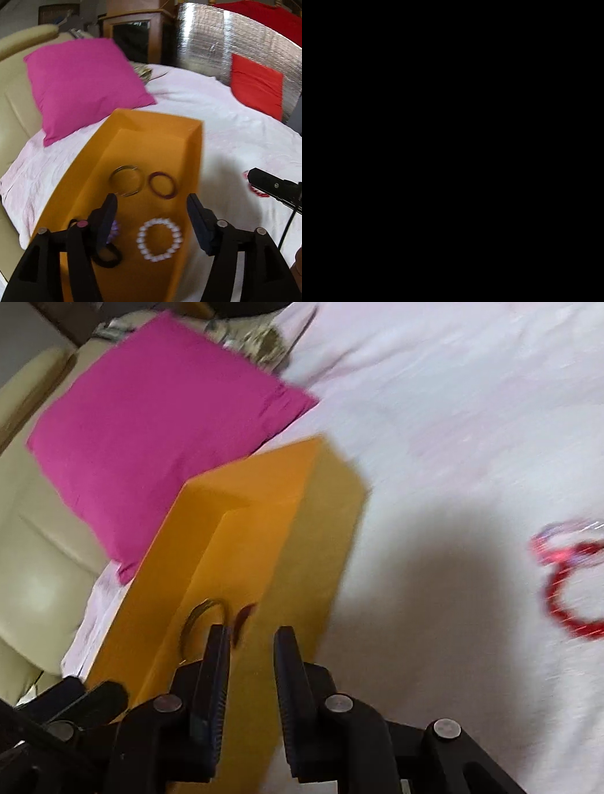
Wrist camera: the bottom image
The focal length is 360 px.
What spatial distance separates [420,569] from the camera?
220 millimetres

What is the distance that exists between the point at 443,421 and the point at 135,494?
387 mm

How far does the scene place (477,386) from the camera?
0.28 metres

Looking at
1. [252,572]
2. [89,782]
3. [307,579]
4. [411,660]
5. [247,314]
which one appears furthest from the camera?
[247,314]

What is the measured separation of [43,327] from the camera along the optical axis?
274.6 centimetres

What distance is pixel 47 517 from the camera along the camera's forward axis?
52.0 centimetres

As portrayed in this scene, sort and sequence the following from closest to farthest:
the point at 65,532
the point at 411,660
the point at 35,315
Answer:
the point at 411,660 < the point at 65,532 < the point at 35,315

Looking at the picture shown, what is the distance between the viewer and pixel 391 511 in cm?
26.2

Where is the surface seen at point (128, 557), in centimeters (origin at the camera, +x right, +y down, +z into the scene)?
(-25.0, 1.5, 47.2)

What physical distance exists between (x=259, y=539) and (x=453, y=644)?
205 mm

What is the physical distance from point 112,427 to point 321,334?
36.0cm

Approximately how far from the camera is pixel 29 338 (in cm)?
266.5

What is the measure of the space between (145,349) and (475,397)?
503mm

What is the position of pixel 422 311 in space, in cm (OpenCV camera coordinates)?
(18.5, -32.7, 40.2)

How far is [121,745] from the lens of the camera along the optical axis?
0.06 m

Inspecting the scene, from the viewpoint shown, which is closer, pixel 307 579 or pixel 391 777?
pixel 391 777

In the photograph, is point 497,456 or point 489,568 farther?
point 497,456

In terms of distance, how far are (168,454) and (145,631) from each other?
0.24 metres

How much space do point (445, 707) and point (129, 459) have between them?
467 millimetres

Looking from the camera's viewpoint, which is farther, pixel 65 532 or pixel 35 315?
pixel 35 315

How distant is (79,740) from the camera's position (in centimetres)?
6.2

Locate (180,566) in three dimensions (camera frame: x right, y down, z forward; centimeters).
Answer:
(-13.0, 2.1, 36.5)

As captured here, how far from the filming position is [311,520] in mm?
225
